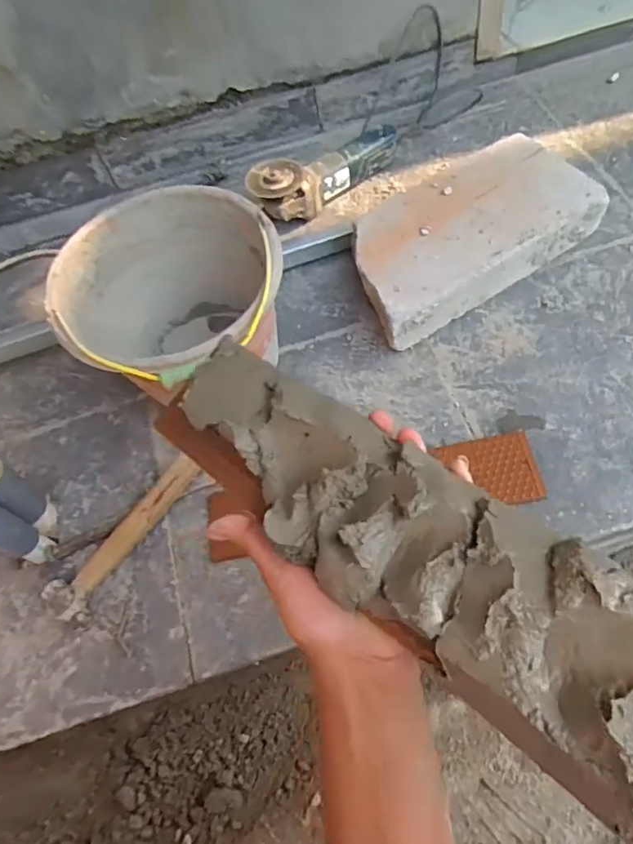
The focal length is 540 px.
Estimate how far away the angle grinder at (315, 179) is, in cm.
91.2
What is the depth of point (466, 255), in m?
0.768
